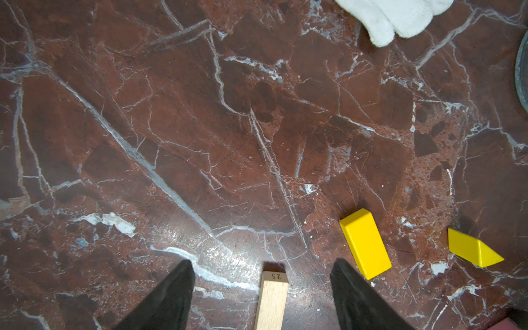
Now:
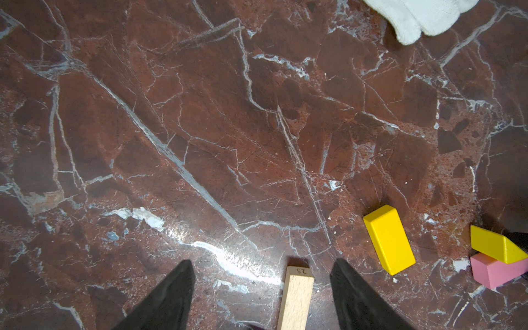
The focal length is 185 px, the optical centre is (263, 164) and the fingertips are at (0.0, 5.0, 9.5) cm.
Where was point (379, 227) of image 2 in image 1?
[353, 231]
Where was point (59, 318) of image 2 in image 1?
[27, 327]
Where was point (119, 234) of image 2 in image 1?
[89, 240]
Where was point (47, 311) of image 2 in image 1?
[15, 319]
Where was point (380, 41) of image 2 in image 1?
[355, 43]
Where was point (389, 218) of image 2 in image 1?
[364, 222]
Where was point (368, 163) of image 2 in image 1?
[343, 166]
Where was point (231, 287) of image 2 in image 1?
[206, 293]
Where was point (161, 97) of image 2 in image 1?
[130, 100]
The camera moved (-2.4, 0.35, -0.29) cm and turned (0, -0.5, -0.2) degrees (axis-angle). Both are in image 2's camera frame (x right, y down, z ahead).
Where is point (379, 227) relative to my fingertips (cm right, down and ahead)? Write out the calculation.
In image 1: (353, 231)
Lens distortion: small
With the camera's turn undone = (353, 231) rotated by (0, 0.5, 0.2) degrees = (355, 232)
Parallax in x = 355 − 379 = -24 px
Pixels from centre = 355 − 263 = 92 px
Depth = (focal length × move right − pixels from centre × move ahead) / parallax = (185 × (-2.4) − 92 × (-0.29)) / (-24) = (-444 − (-26.68)) / (-24) = -417.32 / (-24) = 17.4 cm
Right of the camera ≈ 10.9 cm
Down from the camera ≈ 5.6 cm
From the fingertips = (right, down, depth) − fingertips = (10.9, 5.6, 17.4) − (0.0, 5.0, 9.5) = (10.9, 0.6, 7.9) cm
Between the fingers? no
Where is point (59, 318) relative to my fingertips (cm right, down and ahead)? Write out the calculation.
In image 1: (27, 327)
Lens distortion: small
With the camera's turn undone = (27, 327) rotated by (0, 0.5, 0.2) degrees = (31, 324)
Parallax in x = 31 − 59 = -28 px
Pixels from centre = 31 − 263 = -232 px
Depth = (focal length × move right − pixels from centre × move ahead) / parallax = (185 × (-2.4) − (-232) × (-0.29)) / (-28) = (-444 − 67.28) / (-28) = -511.28 / (-28) = 18.3 cm
Right of the camera ≈ -20.3 cm
Down from the camera ≈ 14.3 cm
From the fingertips = (right, down, depth) − fingertips = (-20.3, 14.3, 18.3) − (0.0, 5.0, 9.5) = (-20.3, 9.3, 8.8) cm
Between the fingers? no
